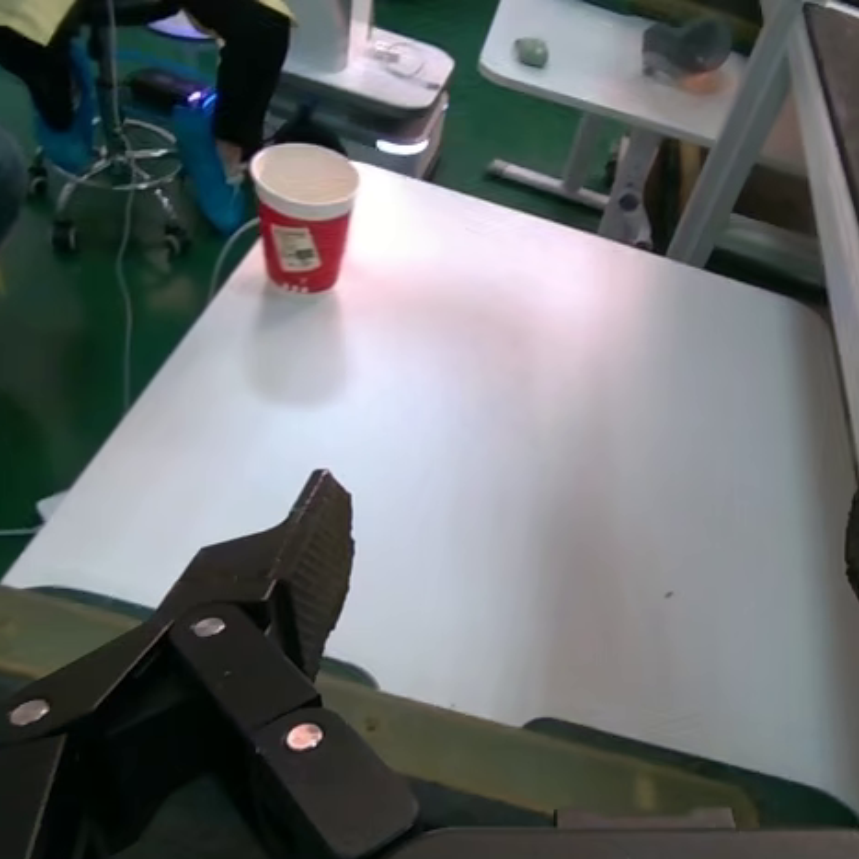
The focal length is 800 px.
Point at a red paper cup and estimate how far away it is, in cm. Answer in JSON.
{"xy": [302, 175], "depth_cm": 68.0}
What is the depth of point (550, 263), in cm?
84.4
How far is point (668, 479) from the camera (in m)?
0.675
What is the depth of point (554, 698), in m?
0.519
